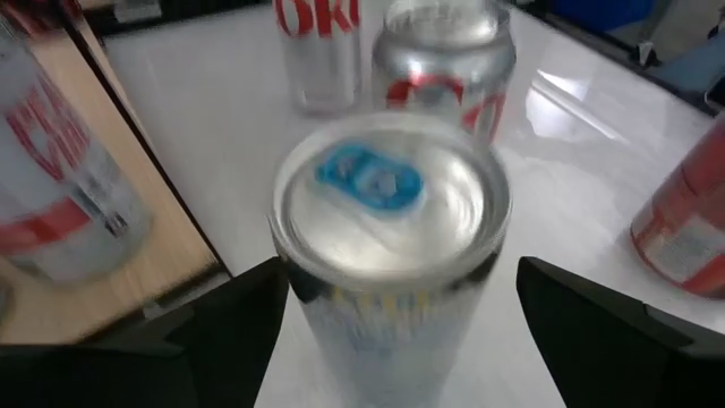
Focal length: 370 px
In gripper coordinates, how is the silver Diet Coke can @ x=318, y=23 offset from the fingertips?
[A] right 2 inches, up 4 inches and forward 7 inches
[B] left 2 inches, down 4 inches and forward 7 inches
[C] left 2 inches, up 4 inches and forward 7 inches
[D] right 2 inches, down 4 inches and forward 7 inches
C
In which direction and by how much should the end effector translate sideways to align with the white canned beverage @ x=74, y=214?
[A] left 5 inches
[B] right 5 inches
A
Would the gripper still be short of the white canned beverage @ x=74, y=214 after advancing 0.7 inches in the direction it points?
[A] No
[B] Yes
B
